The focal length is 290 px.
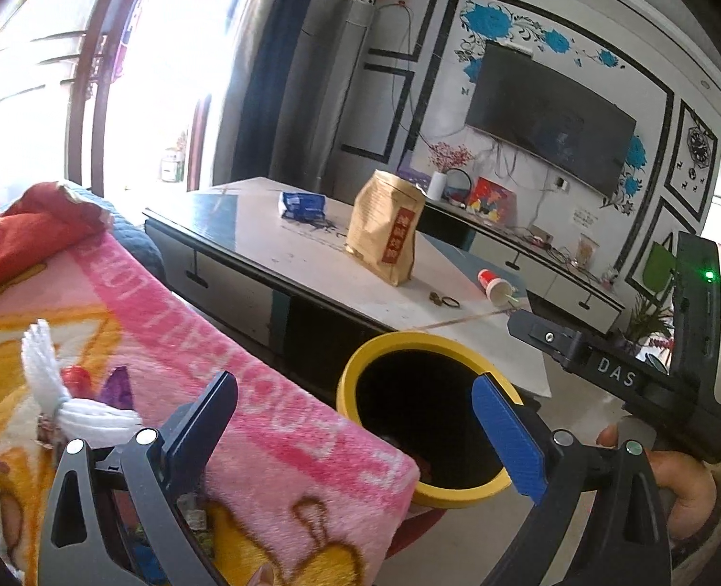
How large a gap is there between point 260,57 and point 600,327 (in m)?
2.859

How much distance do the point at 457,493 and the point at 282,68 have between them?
7.039 feet

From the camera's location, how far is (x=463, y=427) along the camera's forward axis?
1.451ft

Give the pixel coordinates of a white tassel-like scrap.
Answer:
(94, 422)

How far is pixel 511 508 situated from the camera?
71.2 centimetres

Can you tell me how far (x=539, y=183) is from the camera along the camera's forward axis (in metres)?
1.746

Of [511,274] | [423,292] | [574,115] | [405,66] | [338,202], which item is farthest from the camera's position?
[405,66]

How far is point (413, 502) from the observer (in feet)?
0.770

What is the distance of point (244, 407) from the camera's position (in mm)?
215

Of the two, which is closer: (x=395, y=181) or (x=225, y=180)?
(x=395, y=181)

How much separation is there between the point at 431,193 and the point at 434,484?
1.812m

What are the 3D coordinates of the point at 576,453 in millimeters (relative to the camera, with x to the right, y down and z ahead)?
(58, 43, 54)

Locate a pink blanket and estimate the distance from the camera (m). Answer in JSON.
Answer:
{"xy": [261, 411], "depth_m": 0.217}

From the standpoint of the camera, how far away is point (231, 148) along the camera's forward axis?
1.498 m

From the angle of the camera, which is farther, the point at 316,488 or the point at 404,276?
the point at 404,276

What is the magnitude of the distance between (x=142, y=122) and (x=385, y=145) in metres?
2.038

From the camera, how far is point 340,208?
3.847 feet

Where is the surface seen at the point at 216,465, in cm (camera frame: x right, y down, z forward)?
(-10.2, 12.3, 16.4)

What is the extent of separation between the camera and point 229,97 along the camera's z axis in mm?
1274
